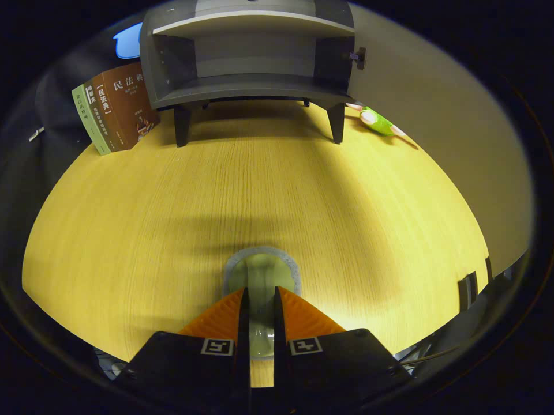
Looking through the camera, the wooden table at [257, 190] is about 12.7 centimetres away.
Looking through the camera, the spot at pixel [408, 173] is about 16.1 centimetres away.
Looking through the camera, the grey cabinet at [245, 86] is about 11.8 centimetres away.
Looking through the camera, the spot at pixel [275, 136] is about 17.4 centimetres away.
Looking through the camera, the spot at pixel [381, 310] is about 7.9 centimetres away.
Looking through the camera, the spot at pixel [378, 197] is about 13.3 centimetres away.
